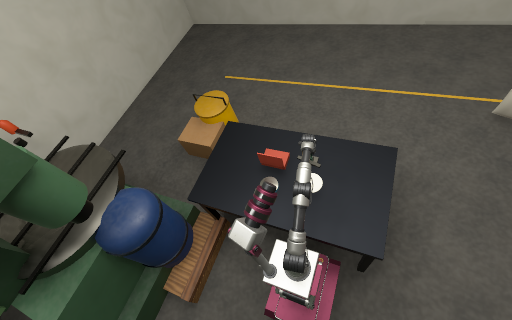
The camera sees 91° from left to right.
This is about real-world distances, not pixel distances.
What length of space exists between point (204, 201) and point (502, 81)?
12.528 feet

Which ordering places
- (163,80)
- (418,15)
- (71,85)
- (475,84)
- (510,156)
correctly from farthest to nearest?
(163,80) > (418,15) > (71,85) > (475,84) > (510,156)

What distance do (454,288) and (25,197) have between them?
3085 mm

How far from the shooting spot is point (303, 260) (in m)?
1.390

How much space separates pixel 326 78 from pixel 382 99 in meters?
0.860

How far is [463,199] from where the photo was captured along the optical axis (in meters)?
2.499

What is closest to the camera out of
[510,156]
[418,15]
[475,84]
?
[510,156]

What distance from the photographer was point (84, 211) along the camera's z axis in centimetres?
163.5

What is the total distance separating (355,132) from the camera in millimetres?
3176

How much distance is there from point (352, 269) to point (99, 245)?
2195mm

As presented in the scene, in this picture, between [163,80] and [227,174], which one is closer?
[227,174]

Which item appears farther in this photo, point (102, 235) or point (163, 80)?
point (163, 80)

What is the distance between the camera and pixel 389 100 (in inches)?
130.96

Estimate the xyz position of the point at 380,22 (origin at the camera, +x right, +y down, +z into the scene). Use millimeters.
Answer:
(2035, -2247, 4158)

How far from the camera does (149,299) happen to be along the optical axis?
7.786 ft

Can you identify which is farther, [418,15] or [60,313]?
[418,15]

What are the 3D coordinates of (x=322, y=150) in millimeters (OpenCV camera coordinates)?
(583, -83, 2230)

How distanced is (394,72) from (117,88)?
4.258m

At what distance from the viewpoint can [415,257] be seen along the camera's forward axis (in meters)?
2.325

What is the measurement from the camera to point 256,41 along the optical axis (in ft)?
15.347

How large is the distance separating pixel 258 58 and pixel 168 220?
3.244 meters

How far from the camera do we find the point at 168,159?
11.815 ft

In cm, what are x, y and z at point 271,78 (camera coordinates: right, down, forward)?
(24.7, -129.7, 404.8)
